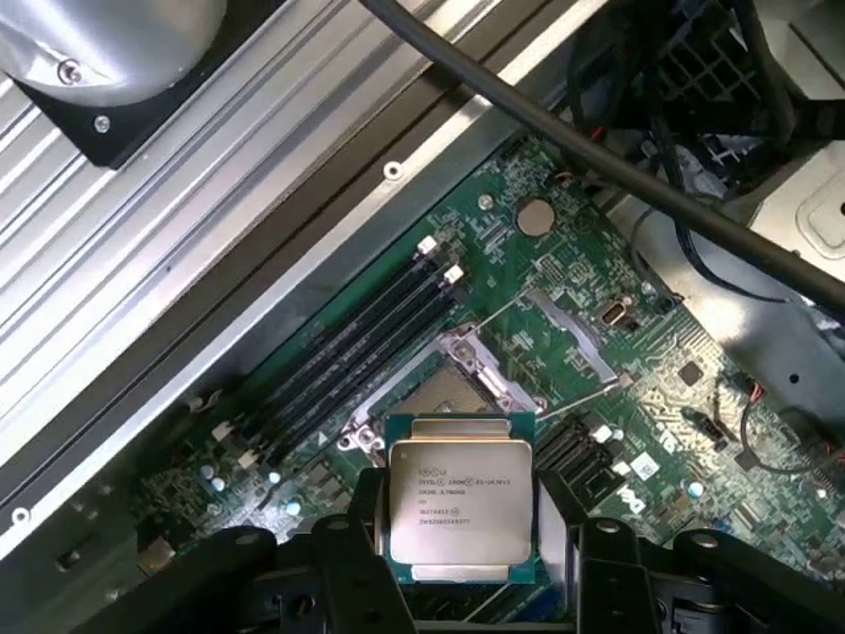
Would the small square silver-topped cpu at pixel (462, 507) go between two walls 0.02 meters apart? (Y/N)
N
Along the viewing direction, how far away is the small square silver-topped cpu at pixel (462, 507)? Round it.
14 centimeters
